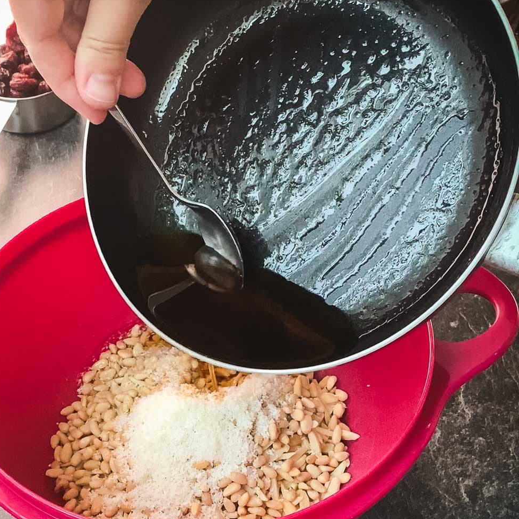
The depth of the metal spoon at (206, 225) is 54.0 cm.
Width-wise, the metal spoon at (206, 225) comes in at 3.6 cm.
The range from the camera to the metal measuring cup at (13, 117) is 81.5 cm.
